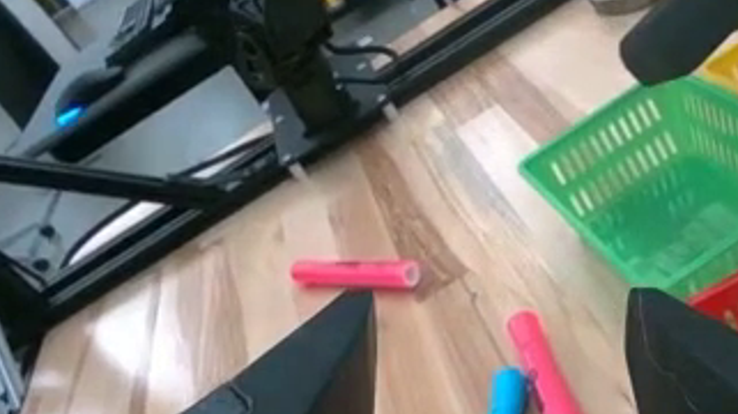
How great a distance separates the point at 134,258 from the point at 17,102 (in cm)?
376.1

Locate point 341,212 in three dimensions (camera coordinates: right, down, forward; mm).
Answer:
(-22, 5, 639)

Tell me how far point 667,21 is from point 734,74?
131 mm

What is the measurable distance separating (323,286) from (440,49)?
12.29 inches

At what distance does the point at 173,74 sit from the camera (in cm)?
114.4

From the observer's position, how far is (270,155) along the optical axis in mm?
763

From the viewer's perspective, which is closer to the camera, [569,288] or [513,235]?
[569,288]

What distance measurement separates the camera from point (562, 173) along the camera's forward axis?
0.435m

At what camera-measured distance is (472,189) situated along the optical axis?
558mm

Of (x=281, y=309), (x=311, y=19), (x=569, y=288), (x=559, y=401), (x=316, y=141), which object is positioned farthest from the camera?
(x=316, y=141)

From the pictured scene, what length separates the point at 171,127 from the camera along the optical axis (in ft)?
3.925

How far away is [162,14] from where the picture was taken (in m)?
1.197

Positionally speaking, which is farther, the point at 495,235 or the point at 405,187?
the point at 405,187

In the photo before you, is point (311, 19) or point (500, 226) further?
point (311, 19)

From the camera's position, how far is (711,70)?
41.6cm

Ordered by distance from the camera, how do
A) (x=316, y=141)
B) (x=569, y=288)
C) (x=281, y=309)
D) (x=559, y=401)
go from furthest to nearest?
(x=316, y=141)
(x=281, y=309)
(x=569, y=288)
(x=559, y=401)

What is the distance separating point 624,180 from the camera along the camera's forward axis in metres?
0.439

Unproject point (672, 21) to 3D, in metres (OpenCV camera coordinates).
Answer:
(0.132, -0.080, 0.311)

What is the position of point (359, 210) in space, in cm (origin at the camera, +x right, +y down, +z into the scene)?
(-0.6, 0.3, 62.5)

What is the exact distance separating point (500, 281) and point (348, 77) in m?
0.354

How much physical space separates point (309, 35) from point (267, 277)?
222mm

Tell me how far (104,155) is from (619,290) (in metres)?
0.983

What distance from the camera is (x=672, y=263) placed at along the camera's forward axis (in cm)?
39.4
